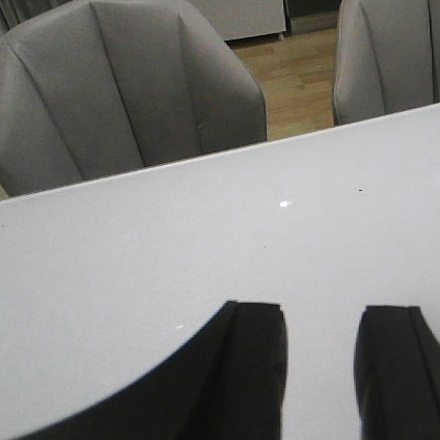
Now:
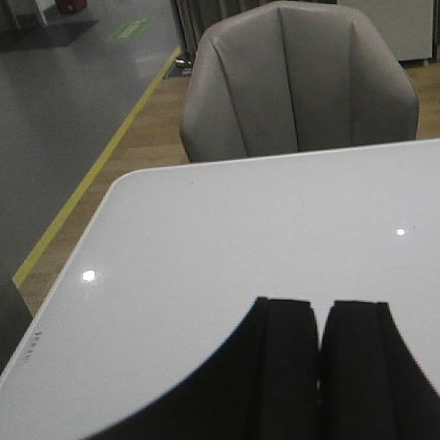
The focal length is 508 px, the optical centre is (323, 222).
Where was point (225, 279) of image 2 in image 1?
[52, 348]
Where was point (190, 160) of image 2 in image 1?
[7, 191]
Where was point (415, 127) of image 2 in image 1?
[264, 121]
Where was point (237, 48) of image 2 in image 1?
[46, 53]
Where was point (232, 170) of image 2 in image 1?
[56, 203]
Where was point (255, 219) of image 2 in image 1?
[87, 263]
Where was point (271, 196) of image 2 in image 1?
[104, 231]
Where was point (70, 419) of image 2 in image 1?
out of view
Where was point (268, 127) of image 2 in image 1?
[101, 139]
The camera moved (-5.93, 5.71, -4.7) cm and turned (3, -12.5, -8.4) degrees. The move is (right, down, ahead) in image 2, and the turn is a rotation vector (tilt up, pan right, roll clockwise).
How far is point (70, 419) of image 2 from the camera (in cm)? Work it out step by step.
Same point in image 1: out of view, so can't triangulate
Estimated depth: about 48.2 cm
